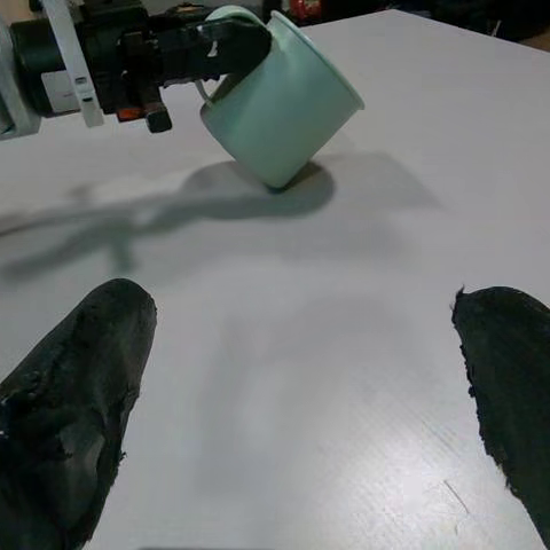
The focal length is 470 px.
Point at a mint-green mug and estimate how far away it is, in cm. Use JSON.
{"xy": [276, 115], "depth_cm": 29.5}
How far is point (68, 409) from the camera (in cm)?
6.4
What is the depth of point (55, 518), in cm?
6.4
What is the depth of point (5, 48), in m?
0.232
